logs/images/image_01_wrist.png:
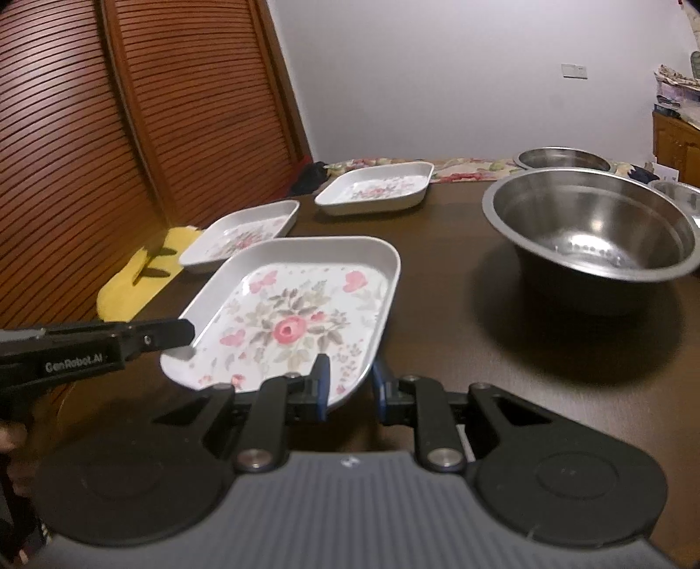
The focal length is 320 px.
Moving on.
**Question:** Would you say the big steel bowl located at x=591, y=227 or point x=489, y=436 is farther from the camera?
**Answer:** big steel bowl located at x=591, y=227

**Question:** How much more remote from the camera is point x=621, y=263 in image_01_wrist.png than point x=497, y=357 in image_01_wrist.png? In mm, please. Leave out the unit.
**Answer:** 28

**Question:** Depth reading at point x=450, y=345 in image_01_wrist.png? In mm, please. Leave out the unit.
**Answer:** 180

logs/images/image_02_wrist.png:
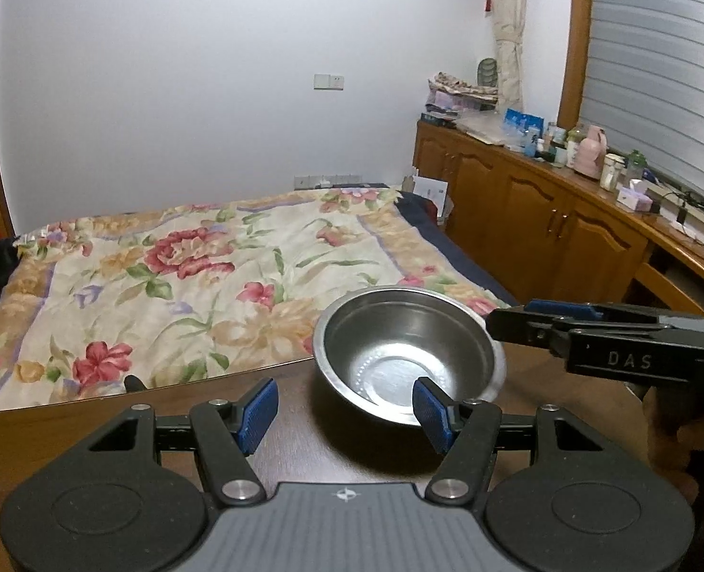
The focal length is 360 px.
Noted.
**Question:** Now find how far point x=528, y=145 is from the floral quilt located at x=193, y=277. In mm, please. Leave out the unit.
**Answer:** 1436

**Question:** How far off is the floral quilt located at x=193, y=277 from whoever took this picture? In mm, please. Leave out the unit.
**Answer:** 786

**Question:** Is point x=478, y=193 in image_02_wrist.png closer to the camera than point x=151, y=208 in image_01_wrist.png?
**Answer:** no

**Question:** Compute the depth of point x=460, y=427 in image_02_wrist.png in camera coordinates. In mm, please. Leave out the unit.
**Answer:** 90

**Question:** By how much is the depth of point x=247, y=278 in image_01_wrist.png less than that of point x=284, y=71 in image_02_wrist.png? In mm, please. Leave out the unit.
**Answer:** 1330

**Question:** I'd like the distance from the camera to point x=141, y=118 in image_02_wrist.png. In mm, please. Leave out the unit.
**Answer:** 1386

